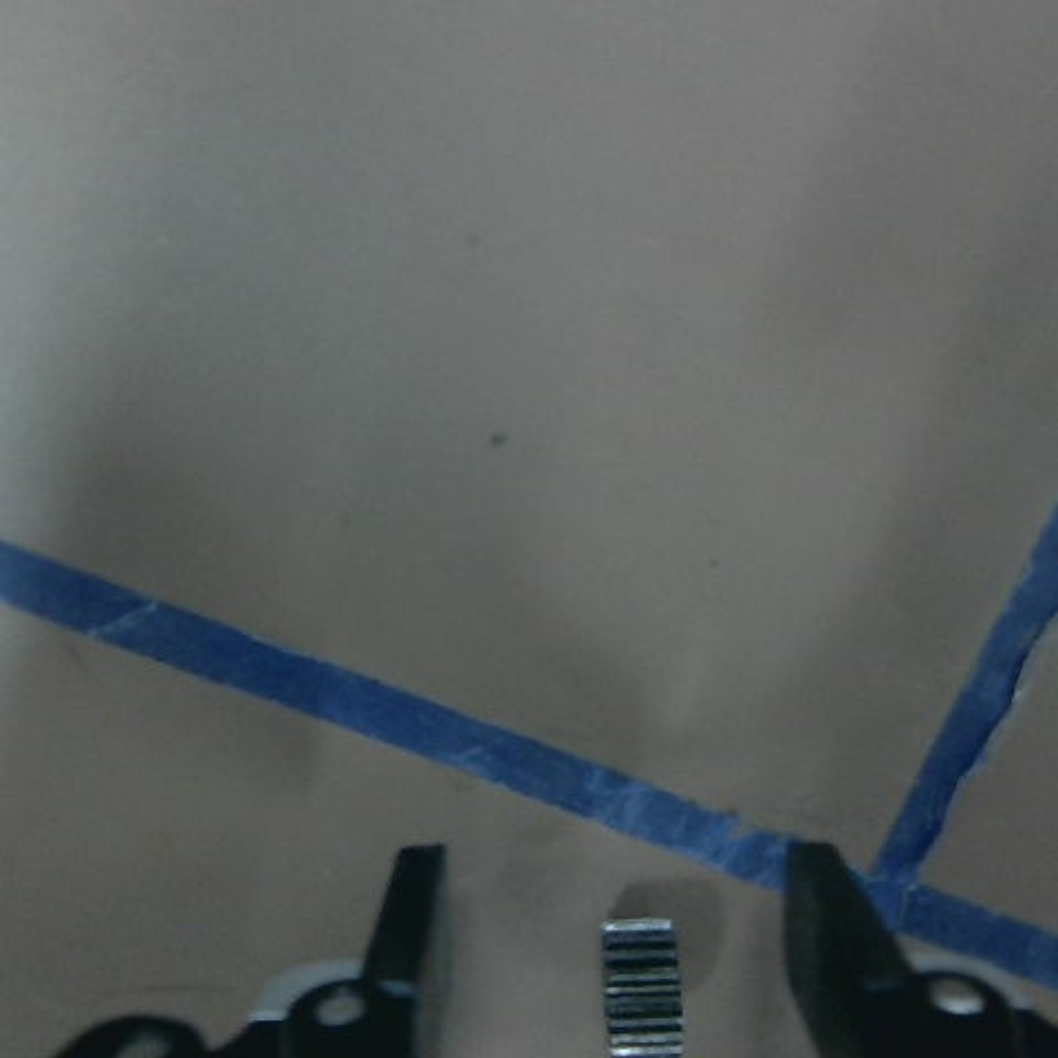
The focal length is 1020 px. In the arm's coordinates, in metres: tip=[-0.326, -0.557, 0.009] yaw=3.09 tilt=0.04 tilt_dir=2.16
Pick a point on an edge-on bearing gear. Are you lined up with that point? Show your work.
Edge-on bearing gear: pixel (640, 988)
Spot straight below the gripper: (604, 846)
Gap right in the picture: about 0.006 m
Gap up in the picture: about -0.026 m
Picture right, in the arm's axes = (cos(yaw), sin(yaw)) = (cos(3.09), sin(3.09)) = (-0.999, 0.052)
Picture up, in the arm's axes = (-sin(yaw), cos(yaw)) = (-0.052, -0.999)
Move = gap right * picture right + gap up * picture up = 0.006 * (-0.999, 0.052) + (-0.026) * (-0.052, -0.999) = (-0.005, 0.026) m
Goal = tip + move = (-0.326, -0.557) + (-0.005, 0.026) = (-0.331, -0.531) m
Distance to move = sqrt((-0.005)^2 + 0.026^2) = 0.026 m
Lined up (within 0.02 m)? 0.026 >= 0.02, so no
